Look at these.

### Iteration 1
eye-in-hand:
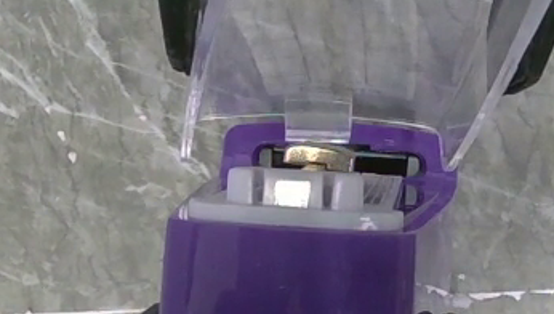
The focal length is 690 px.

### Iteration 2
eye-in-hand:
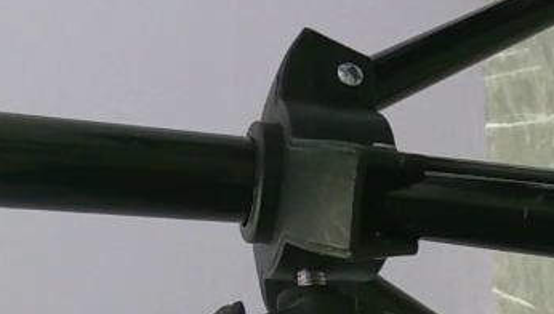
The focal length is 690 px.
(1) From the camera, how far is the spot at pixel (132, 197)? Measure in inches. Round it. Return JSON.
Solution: {"result_in": 6}
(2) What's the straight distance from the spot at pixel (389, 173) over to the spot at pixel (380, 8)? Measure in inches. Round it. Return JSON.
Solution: {"result_in": 21}
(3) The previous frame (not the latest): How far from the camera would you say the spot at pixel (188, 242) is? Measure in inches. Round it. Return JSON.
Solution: {"result_in": 4}
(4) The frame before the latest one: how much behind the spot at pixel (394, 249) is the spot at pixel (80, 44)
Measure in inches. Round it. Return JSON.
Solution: {"result_in": 9}
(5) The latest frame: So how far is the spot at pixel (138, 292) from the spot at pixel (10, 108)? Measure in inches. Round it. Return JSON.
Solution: {"result_in": 7}
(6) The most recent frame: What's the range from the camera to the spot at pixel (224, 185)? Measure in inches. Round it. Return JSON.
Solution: {"result_in": 6}
